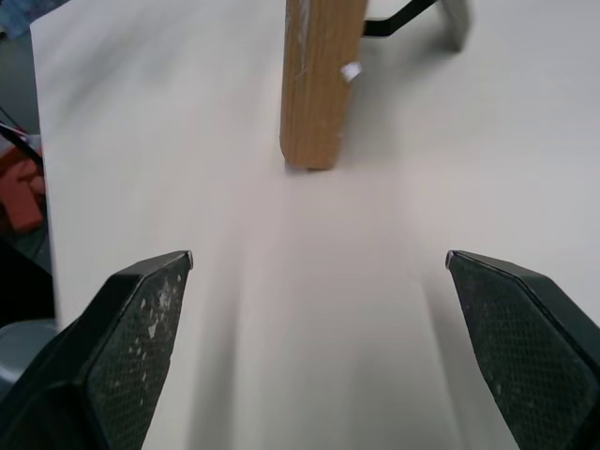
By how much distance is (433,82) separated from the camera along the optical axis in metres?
0.200

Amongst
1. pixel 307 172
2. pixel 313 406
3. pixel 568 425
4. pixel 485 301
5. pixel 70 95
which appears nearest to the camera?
pixel 568 425

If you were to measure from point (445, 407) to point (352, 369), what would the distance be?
3.2 cm

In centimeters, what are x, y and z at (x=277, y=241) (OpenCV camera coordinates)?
(-0.8, 0.8, 17.5)

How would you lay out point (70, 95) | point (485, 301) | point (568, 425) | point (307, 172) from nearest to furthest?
point (568, 425)
point (485, 301)
point (307, 172)
point (70, 95)

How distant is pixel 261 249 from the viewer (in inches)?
6.90

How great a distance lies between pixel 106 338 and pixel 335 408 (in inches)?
3.50

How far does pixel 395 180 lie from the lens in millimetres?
173

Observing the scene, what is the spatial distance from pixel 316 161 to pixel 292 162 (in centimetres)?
1.2

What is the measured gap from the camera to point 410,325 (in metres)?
0.130

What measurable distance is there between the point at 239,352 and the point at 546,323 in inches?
4.46

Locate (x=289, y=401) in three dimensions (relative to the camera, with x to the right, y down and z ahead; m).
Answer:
(-0.002, 0.063, 0.131)

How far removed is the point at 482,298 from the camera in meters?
0.086

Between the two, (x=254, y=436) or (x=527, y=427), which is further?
(x=254, y=436)

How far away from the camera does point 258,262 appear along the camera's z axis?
0.563 feet

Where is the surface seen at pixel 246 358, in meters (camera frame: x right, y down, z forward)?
(-0.019, 0.053, 0.147)

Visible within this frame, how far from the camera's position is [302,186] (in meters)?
0.190

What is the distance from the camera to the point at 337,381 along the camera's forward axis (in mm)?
129

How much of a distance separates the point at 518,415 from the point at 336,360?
70 mm

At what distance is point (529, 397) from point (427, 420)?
0.170 feet

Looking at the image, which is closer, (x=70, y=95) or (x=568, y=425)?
(x=568, y=425)

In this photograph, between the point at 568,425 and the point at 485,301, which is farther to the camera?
the point at 485,301

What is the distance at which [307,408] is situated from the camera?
0.128m
